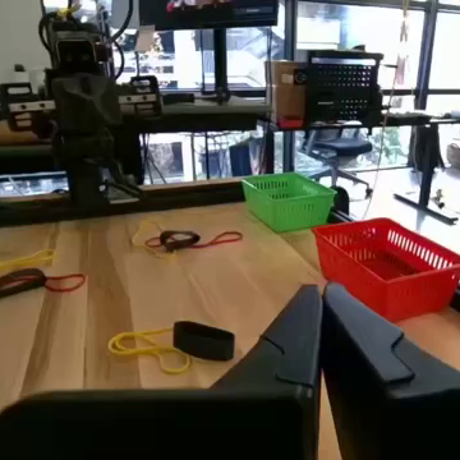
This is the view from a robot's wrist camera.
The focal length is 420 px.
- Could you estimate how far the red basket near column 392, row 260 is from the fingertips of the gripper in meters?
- 0.430 metres.
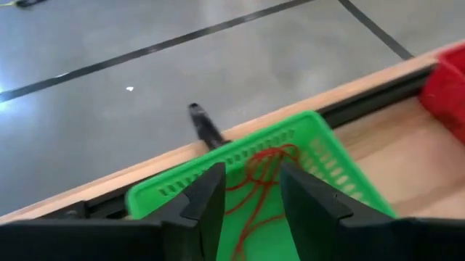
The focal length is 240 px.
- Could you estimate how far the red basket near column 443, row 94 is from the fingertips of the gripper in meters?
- 0.215 metres.
